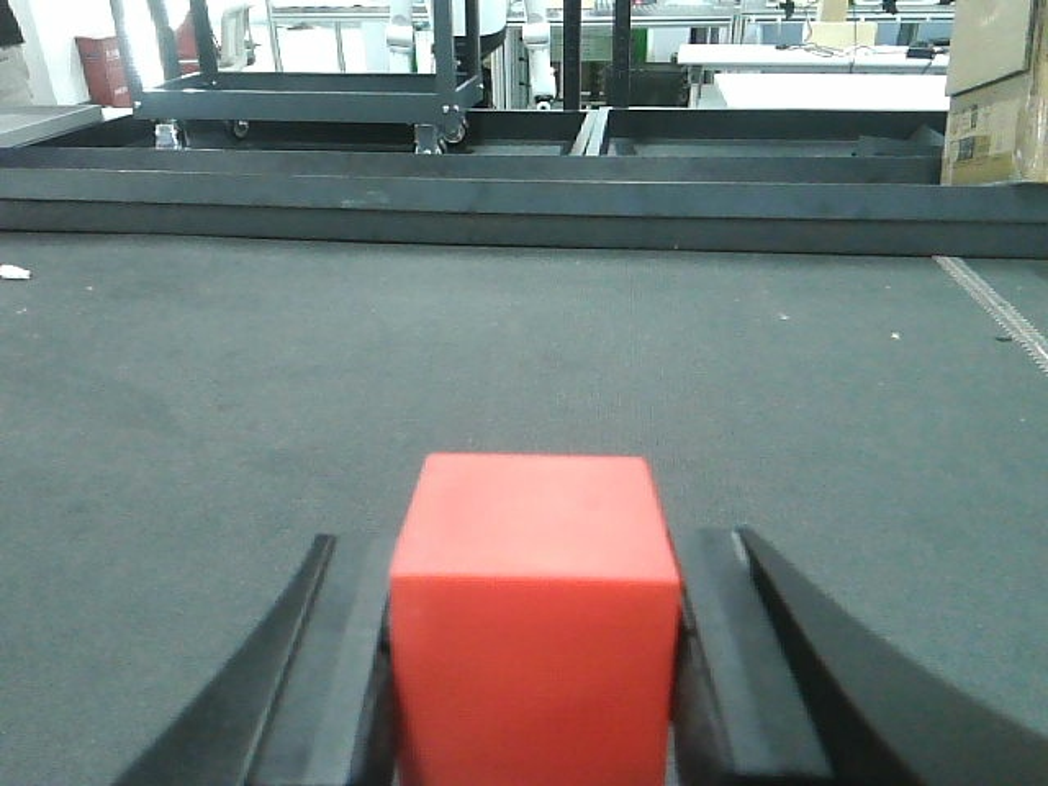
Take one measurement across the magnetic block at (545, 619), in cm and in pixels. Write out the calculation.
Physical span ≈ 3.3 cm
Endpoints: (388, 619), (680, 619)
Span in the image = 680 - 388 = 292 px
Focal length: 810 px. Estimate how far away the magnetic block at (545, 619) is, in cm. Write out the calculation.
Distance from the camera = focal length · physical span / span in the image = 810 · 3.3 / 292 = 9.2 cm
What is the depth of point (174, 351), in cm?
70.1
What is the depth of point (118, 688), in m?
0.382
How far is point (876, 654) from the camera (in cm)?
8.3
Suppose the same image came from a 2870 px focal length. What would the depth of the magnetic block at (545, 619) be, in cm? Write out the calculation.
Distance from the camera = focal length · physical span / span in the image = 2870 · 3.3 / 292 = 32.4 cm
